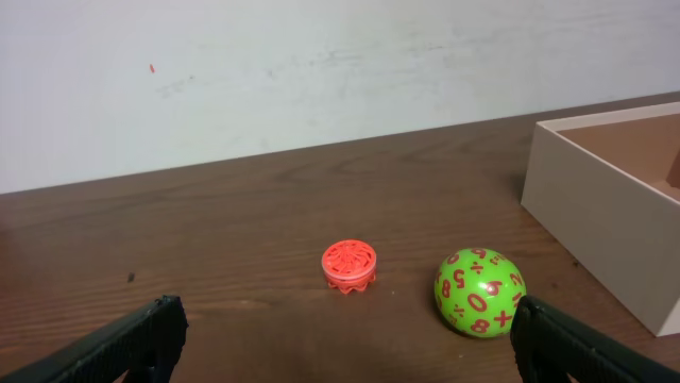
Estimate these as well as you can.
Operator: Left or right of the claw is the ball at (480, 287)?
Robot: right
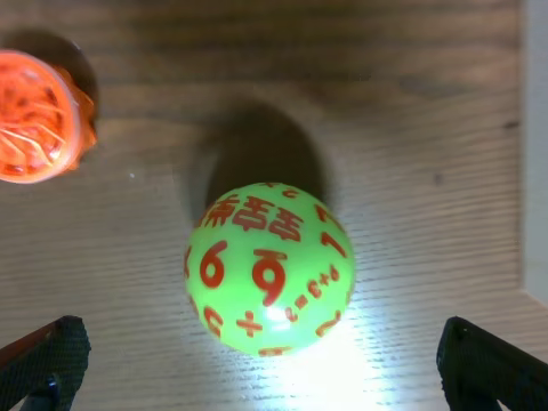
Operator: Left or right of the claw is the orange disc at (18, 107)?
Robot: left
